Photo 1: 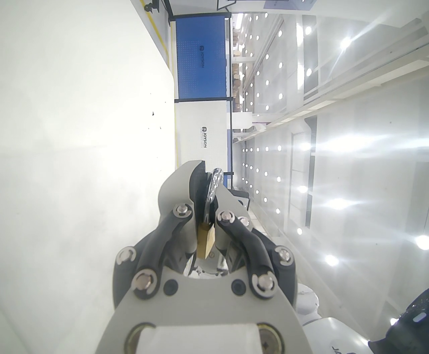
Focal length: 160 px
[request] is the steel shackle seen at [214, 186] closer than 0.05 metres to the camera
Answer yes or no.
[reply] no
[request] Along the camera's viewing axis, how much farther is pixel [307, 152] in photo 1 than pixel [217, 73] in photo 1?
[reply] about 2.11 metres
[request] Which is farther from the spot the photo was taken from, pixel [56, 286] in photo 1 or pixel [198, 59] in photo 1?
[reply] pixel [198, 59] in photo 1
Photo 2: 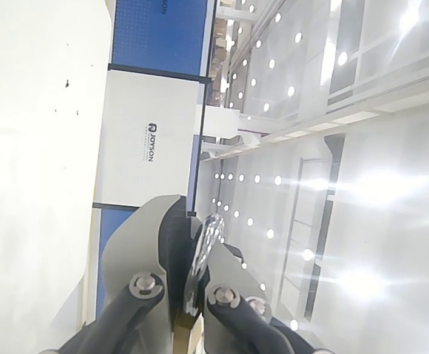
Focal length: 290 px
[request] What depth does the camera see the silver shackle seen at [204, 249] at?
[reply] about 0.11 metres
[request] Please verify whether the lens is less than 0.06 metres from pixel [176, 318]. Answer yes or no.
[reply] no
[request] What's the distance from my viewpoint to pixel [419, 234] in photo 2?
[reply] about 4.10 metres
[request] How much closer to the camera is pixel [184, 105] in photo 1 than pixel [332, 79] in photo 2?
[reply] 2.49 metres
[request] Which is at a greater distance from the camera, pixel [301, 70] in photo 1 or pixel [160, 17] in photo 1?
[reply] pixel [301, 70] in photo 1
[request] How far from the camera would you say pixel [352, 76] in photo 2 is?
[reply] about 5.01 metres
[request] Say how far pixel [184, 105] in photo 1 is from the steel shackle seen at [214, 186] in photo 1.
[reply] about 3.08 metres
